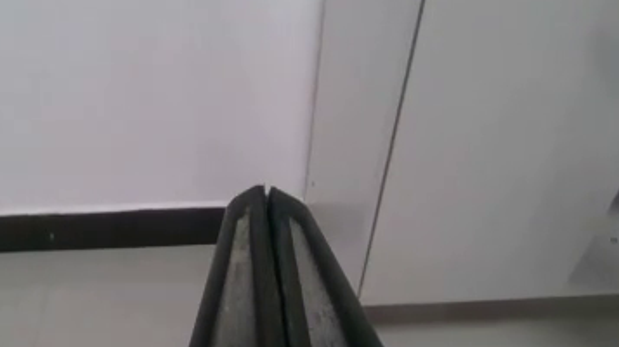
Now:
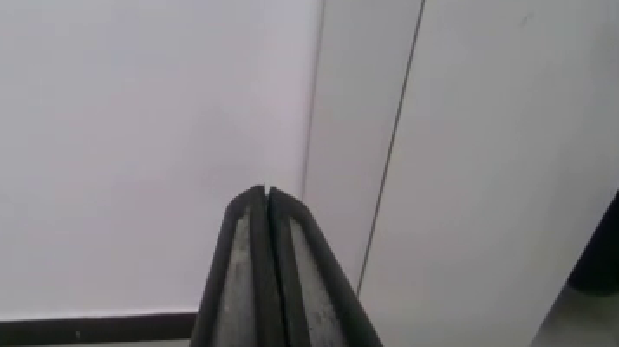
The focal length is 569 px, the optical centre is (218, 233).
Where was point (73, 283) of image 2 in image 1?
[44, 166]
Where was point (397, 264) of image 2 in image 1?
[462, 24]
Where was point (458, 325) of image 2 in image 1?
[533, 146]
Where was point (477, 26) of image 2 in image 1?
out of view
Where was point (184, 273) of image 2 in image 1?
[177, 153]
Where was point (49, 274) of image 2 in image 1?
[14, 153]
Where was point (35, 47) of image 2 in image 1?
out of view
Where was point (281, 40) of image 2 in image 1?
out of view
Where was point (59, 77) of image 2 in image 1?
out of view
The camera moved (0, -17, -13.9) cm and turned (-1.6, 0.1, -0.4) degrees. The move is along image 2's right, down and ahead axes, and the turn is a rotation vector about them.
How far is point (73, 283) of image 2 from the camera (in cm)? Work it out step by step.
In image 1: (44, 166)
Lens distortion: small
With the camera's turn undone = (44, 166) rotated by (1.6, -0.1, 0.4) degrees = (43, 149)
Disparity in y = 149 - 283 = -134 px
Pixels from centre = 149 - 233 = -84 px
Depth = (focal length × move down - pixels from centre × move ahead) / disparity = (569 × (-17) - (-84) × (-13.9)) / (-134) = (-9673 - 1167.6) / (-134) = -10840.6 / (-134) = 80.9 cm
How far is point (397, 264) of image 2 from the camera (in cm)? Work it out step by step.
In image 1: (462, 24)
Lens distortion: small
With the camera's turn undone = (462, 24) rotated by (1.6, -0.1, 0.4) degrees = (465, 8)
Disparity in y = 8 - 264 = -256 px
Pixels from centre = 8 - 233 = -225 px
Depth = (focal length × move down - pixels from centre × move ahead) / disparity = (569 × (-17) - (-225) × (-13.9)) / (-256) = (-9673 - 3127.5) / (-256) = -12800.5 / (-256) = 50.0 cm
